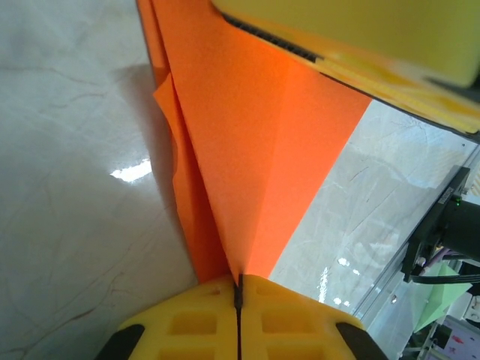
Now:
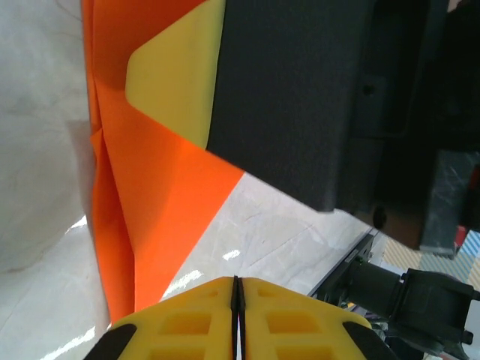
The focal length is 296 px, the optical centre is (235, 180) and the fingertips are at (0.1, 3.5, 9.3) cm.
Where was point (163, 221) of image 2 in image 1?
[263, 201]
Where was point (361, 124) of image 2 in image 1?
out of view
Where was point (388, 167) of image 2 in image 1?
out of view
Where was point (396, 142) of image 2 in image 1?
out of view
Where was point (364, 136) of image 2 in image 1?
out of view
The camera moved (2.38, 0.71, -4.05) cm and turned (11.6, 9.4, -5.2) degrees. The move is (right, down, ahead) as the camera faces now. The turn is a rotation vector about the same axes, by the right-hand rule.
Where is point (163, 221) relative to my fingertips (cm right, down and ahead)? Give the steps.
Match in image 1: (263, 201)
Lens distortion: small
With the camera's turn undone = (263, 201) rotated by (-11.6, -9.4, 5.2) degrees = (209, 263)
Shift in x = 209 - 163 = 46 px
Pixels from centre = 209 - 235 = -26 px
Depth = (focal length * move right - pixels from centre * move ahead) / shift = (296 * 2.38 - (-26) * (-4.05)) / 46 = (704.48 - 105.3) / 46 = 599.18 / 46 = 13.0 cm
Right of the camera = (x - centre x) * depth / focal length = (163 - 235) * 13.0 / 296 = -3.2 cm
Down from the camera = (y - centre y) * depth / focal length = (221 - 180) * 13.0 / 296 = 1.8 cm
Offset = (right, down, depth) - fingertips = (-3.2, 1.8, 13.0) - (0.1, 3.5, 9.3) = (-3.3, -1.7, 3.7) cm
Between the fingers? no
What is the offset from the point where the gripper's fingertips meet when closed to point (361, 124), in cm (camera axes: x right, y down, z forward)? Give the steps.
Match in image 1: out of view, so can't triangulate
Depth ~ 7.3 cm
Right of the camera = (x - centre x) * depth / focal length = (361 - 235) * 7.3 / 296 = 3.1 cm
Down from the camera = (y - centre y) * depth / focal length = (124 - 180) * 7.3 / 296 = -1.4 cm
Offset = (right, down, depth) - fingertips = (3.1, -1.4, 7.3) - (0.1, 3.5, 9.3) = (3.0, -4.9, -2.0) cm
Between the fingers? no
